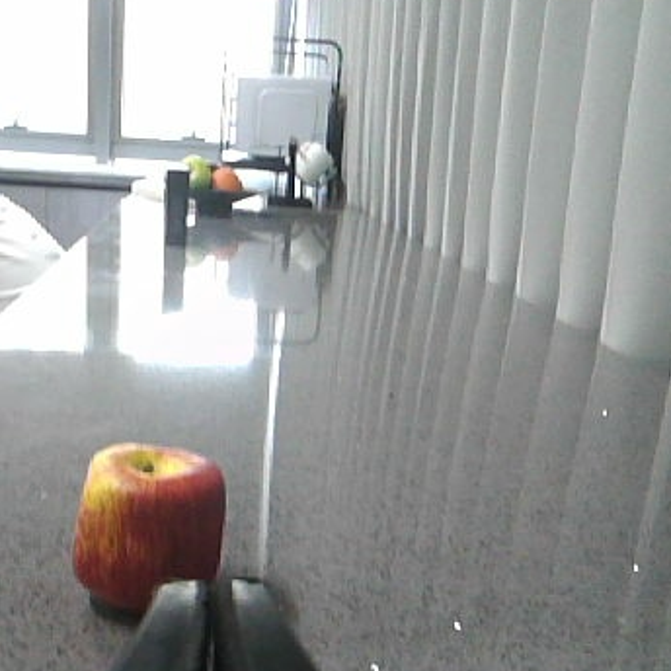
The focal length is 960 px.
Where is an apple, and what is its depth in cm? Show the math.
Pixel: (149, 527)
Edge pixels: (138, 616), (159, 447)
Apparent size = √((159 − 138)² + (616 − 447)²) = 170 px
Actual size ≈ 7.6 cm
Distance = focal length × actual size / apparent size = 960 × 7.6 / 170 = 42.9 cm
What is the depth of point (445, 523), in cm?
54.6
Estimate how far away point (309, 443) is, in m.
0.675
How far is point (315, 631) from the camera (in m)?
0.418
